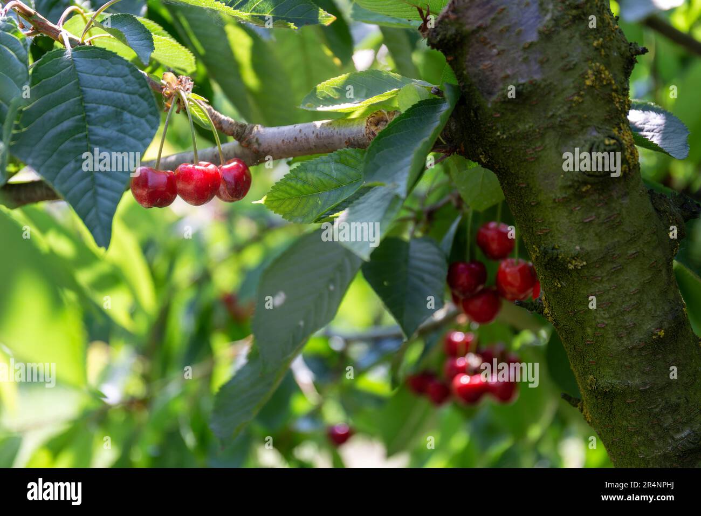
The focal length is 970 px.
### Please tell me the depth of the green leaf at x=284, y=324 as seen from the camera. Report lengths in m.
Approximately 0.493 m.

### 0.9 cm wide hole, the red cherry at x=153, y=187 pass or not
no

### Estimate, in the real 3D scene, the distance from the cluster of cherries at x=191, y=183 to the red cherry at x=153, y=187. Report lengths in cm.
Somewhere around 1.8 cm.

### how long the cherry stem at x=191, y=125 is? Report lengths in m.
Looks like 0.035 m.

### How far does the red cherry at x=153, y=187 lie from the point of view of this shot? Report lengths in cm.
Its depth is about 45.2 cm.

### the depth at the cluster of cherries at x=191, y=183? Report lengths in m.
I'd say 0.451 m.

